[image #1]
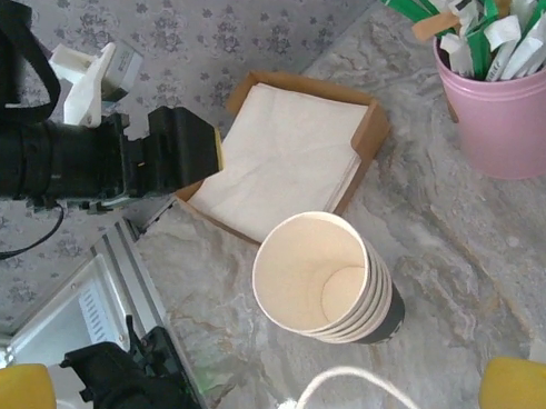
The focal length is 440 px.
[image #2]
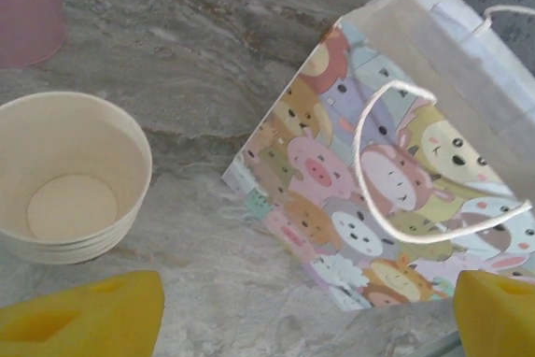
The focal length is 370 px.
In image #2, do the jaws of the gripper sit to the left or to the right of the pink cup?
right
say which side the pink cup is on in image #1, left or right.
right
